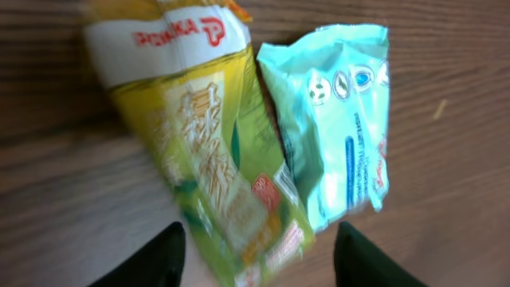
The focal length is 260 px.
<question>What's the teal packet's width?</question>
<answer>6.2 cm</answer>
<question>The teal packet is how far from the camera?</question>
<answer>12.3 cm</answer>
